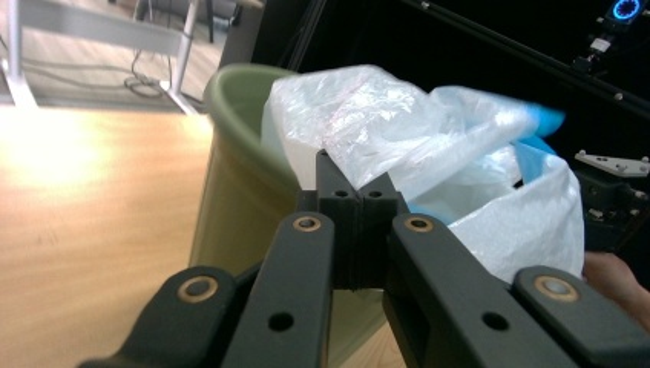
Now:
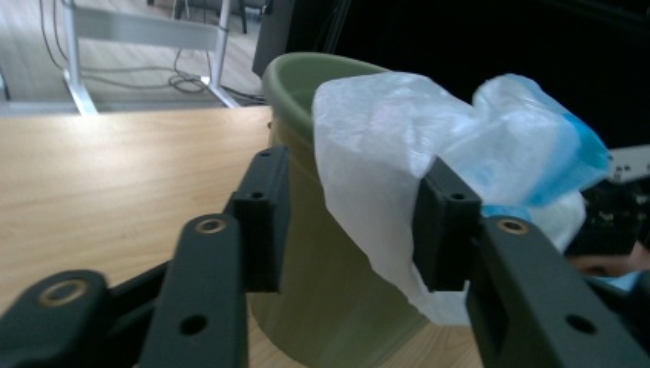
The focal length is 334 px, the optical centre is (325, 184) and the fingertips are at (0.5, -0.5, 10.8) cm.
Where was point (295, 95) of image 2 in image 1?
[237, 109]
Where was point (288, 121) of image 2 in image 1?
[229, 135]
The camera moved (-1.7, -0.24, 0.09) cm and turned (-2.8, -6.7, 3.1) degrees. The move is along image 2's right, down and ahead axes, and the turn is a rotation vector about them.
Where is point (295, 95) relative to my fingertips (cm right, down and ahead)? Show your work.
In image 1: (237, 109)
Lens distortion: small
Corrected for the turn = (237, 109) rotated by (2.8, 6.7, -3.1) degrees = (273, 97)
Disparity in x = 273 - 295 = -22 px
Pixels from centre = 273 - 325 = -52 px
Depth = (focal length · move right - pixels from centre · move ahead) / disparity = (334 · (-1.7) - (-52) · 0.09) / (-22) = (-567.8 - (-4.68)) / (-22) = -563.12 / (-22) = 25.6 cm
Right of the camera = (x - centre x) · depth / focal length = (295 - 325) · 25.6 / 334 = -2.3 cm
Down from the camera = (y - centre y) · depth / focal length = (95 - 184) · 25.6 / 334 = -6.8 cm
From the fingertips = (right, down, depth) - fingertips = (-2.3, -6.8, 25.6) - (0.5, -0.5, 10.8) = (-2.8, -6.3, 14.8) cm
If I closed now, would that point be between the fingertips? no
